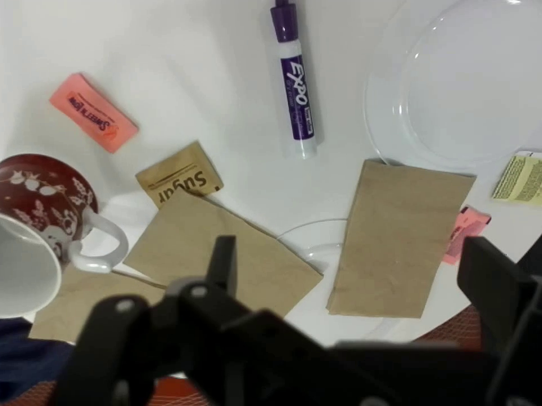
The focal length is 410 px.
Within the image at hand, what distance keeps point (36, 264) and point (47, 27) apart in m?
0.181

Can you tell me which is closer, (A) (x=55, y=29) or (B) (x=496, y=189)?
(A) (x=55, y=29)

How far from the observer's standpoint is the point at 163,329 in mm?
111

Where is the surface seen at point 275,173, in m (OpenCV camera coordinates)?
(0.004, -0.025, 0.359)

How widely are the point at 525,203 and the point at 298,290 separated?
23.0 centimetres

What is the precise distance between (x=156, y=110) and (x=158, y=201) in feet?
0.263

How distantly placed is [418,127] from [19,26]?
1.019 ft

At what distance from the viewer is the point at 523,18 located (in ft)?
1.022

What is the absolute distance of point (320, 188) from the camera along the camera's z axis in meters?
0.370

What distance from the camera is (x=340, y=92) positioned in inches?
12.91

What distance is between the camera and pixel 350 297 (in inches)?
16.60

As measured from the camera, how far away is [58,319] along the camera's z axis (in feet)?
1.367

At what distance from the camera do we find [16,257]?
1.116 feet

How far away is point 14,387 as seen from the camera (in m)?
0.759

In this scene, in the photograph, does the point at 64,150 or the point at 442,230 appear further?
the point at 442,230

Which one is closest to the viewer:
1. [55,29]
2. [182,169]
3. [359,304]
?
[55,29]

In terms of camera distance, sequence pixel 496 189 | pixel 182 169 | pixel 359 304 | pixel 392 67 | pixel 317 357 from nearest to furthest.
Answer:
pixel 317 357
pixel 392 67
pixel 182 169
pixel 496 189
pixel 359 304

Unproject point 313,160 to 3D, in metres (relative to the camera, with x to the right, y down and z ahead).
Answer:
(0.037, -0.037, 0.356)

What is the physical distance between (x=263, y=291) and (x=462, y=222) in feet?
0.669

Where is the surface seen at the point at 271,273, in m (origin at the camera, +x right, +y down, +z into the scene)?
(0.000, 0.069, 0.404)

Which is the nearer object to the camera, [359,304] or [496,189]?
[496,189]

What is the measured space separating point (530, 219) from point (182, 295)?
40.3 centimetres

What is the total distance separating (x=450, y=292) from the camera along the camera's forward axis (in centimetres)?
44.4
